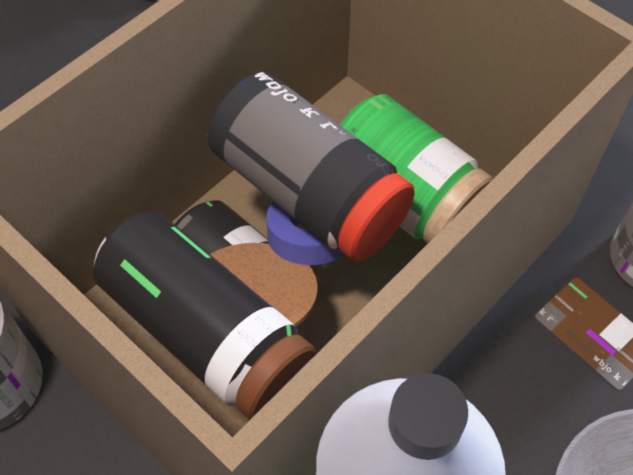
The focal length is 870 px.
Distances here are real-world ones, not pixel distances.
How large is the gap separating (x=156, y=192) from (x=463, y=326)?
26.3 centimetres

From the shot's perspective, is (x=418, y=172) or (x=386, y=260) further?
(x=386, y=260)

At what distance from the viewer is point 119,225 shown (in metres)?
0.557

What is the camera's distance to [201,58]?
2.074 ft

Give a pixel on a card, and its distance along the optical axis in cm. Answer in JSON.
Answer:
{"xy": [592, 331], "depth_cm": 69.5}

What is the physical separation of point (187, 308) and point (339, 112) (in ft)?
1.105

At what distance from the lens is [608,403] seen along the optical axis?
2.183 feet

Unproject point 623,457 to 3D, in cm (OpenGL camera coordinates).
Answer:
(22.3, -16.0, -63.3)

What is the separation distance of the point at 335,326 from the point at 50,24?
1.419 feet

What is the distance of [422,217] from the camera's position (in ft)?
2.086

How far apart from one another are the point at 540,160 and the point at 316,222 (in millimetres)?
153

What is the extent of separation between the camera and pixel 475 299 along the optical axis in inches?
24.82

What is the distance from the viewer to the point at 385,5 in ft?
2.351

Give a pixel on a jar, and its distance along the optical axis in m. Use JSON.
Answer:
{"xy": [200, 311], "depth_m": 0.522}

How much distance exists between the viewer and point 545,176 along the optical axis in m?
0.551

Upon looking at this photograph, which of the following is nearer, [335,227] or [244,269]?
[335,227]

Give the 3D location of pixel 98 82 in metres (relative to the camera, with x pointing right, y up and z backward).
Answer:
(-0.141, 0.100, -0.562)

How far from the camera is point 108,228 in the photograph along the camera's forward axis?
676mm

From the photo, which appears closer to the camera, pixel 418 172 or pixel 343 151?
pixel 343 151
